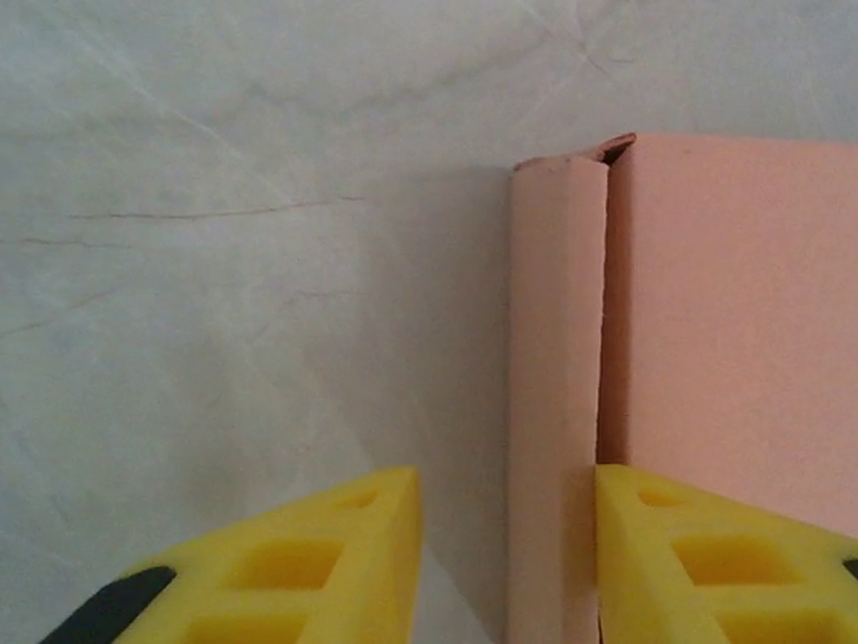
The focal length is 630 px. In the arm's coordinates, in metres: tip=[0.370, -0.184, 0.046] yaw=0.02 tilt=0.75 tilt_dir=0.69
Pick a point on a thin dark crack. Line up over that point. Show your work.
Thin dark crack: at (616, 355)
Where the gripper would land: (413, 451)
Offset right in the picture ≈ 0.017 m
Offset up in the picture ≈ 0.020 m
Picture right, in the arm's axes = (cos(yaw), sin(yaw)) = (cos(0.02), sin(0.02)) = (1.000, 0.020)
Picture up, in the arm's axes = (-sin(yaw), cos(yaw)) = (-0.020, 1.000)
Move = offset right * picture right + offset up * picture up = 0.017 * (1.000, 0.020) + 0.020 * (-0.020, 1.000) = (0.017, 0.020) m
Goal = tip + move = (0.370, -0.184) + (0.017, 0.020) = (0.387, -0.164) m
Distance to move = sqrt(0.017^2 + 0.020^2) = 0.026 m
Lined up already (within 0.02 m)? 0.026 >= 0.02, so no
